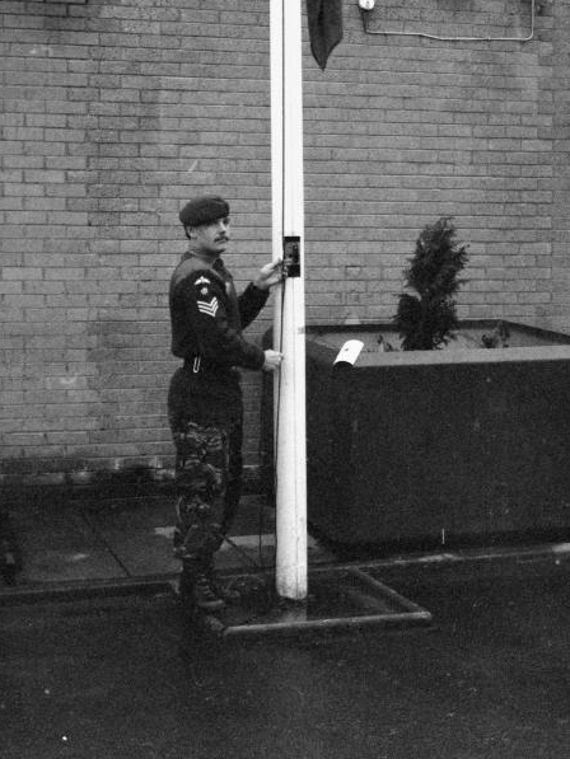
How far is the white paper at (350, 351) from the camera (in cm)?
707.0
